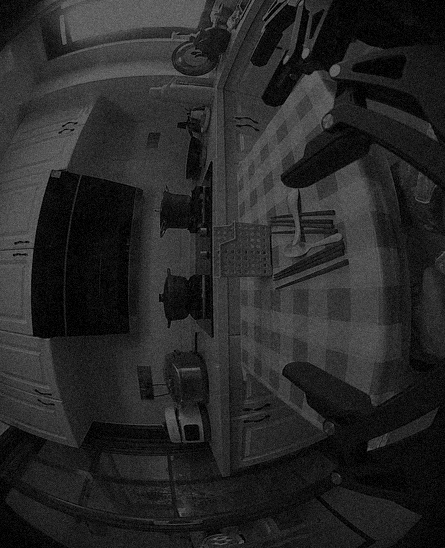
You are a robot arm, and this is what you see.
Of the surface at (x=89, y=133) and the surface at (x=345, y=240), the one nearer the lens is the surface at (x=345, y=240).
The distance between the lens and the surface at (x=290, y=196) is 43.2 cm.
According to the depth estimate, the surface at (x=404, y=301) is 23.7 cm from the camera.
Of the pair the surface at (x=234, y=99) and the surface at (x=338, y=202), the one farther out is the surface at (x=234, y=99).
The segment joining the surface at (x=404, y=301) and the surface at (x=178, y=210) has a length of 98.4 cm.
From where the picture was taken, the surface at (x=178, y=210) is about 100.0 cm away.
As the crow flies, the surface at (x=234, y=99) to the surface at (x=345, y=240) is 114.0 cm.
